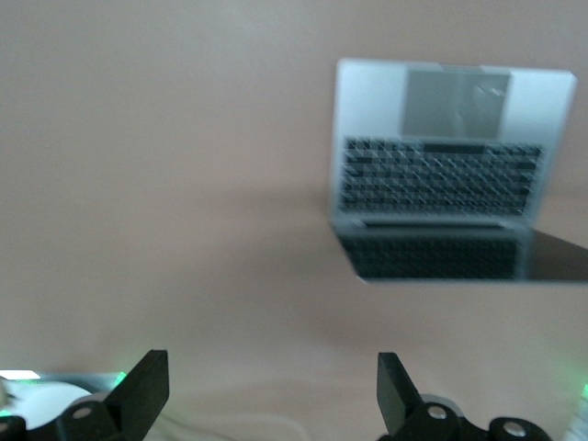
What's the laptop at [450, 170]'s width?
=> 30.4 cm
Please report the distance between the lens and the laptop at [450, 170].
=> 48.1 cm
